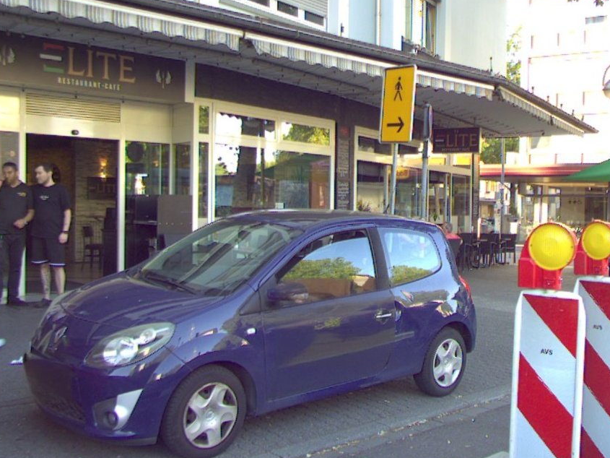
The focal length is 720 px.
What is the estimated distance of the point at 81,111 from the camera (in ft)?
34.8

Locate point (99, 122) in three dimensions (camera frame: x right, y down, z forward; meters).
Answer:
(-3.07, -1.54, 10.80)

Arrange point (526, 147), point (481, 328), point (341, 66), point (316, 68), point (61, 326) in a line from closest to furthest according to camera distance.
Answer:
1. point (61, 326)
2. point (481, 328)
3. point (341, 66)
4. point (316, 68)
5. point (526, 147)

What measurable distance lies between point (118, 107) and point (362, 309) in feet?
23.0

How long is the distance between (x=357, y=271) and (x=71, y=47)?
6030mm

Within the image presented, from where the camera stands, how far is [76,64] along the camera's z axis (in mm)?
9786

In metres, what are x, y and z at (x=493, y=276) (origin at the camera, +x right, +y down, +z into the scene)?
(3.98, 0.96, 15.06)

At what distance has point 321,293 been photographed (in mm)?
5844

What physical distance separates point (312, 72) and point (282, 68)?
1.62 ft

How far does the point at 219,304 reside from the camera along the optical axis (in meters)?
4.51

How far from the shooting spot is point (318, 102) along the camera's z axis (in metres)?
13.3

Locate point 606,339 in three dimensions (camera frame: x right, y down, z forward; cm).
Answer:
(358, 127, 841)

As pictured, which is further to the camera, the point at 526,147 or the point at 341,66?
the point at 526,147

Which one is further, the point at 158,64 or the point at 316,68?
the point at 316,68

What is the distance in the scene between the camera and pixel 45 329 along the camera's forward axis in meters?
4.75

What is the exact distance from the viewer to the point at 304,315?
4882mm

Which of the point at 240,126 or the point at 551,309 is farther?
the point at 240,126

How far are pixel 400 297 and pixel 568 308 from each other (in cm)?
605

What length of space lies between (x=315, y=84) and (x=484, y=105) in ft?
15.6

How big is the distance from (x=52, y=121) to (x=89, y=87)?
0.86 m

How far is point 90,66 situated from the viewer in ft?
32.6

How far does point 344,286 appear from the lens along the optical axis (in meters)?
5.73

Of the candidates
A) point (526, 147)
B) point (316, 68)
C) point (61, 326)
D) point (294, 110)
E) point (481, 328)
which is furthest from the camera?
point (526, 147)
